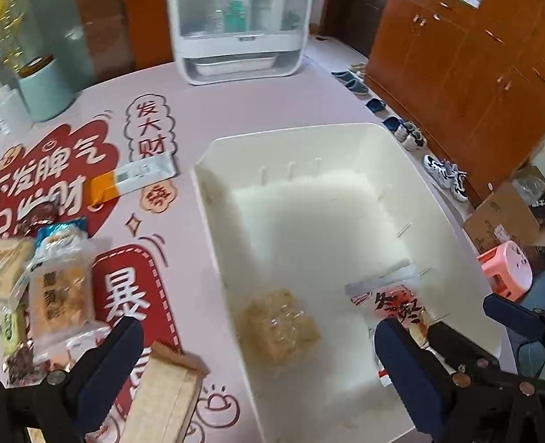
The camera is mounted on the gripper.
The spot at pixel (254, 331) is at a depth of 23.3 centimetres.
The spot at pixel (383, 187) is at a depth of 34.6 centimetres.
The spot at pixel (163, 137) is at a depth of 39.4 centimetres.
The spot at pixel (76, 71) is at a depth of 47.7 centimetres.
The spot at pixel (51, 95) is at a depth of 38.4 centimetres.
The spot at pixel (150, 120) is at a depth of 41.6 centimetres.
